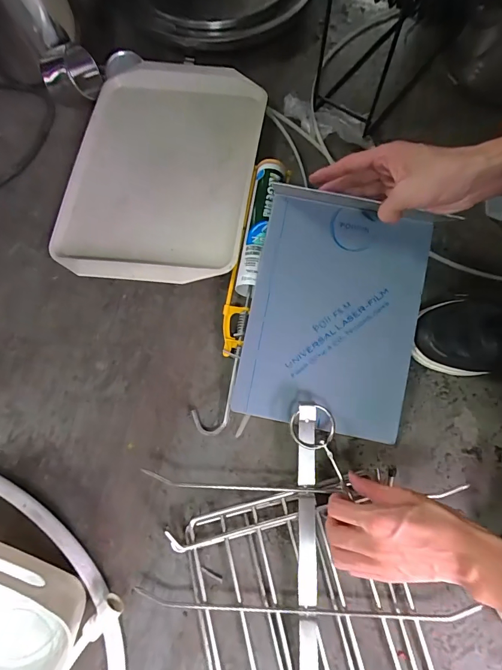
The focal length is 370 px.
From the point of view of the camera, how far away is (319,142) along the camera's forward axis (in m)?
0.628

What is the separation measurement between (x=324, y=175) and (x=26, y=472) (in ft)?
1.741

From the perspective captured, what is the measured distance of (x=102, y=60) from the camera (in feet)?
2.356

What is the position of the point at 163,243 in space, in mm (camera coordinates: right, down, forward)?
(-137, -143, 573)

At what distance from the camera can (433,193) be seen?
0.360 m

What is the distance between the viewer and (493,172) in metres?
0.344

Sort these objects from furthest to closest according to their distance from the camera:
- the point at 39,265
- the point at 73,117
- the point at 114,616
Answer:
the point at 73,117
the point at 39,265
the point at 114,616

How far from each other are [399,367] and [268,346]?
0.589ft

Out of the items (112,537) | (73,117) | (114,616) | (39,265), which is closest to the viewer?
(114,616)

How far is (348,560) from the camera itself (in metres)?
0.385

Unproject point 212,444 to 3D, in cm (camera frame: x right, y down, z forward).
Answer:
(-5.0, 14.5, 48.8)

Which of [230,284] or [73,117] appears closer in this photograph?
[230,284]

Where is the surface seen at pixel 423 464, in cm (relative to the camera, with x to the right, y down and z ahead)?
(22.2, 16.8, 47.6)

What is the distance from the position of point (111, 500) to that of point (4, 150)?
626 mm

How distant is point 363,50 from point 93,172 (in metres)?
0.596

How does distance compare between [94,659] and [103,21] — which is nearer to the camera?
[94,659]

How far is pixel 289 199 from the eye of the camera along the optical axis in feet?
1.662

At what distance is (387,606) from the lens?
0.426 m

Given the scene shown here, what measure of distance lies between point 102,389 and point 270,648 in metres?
0.374

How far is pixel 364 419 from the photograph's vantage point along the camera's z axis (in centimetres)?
48.3

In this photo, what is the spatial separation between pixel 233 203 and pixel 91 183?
24.5cm

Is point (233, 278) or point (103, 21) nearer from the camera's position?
point (233, 278)

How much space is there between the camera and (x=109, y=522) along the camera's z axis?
0.463 metres
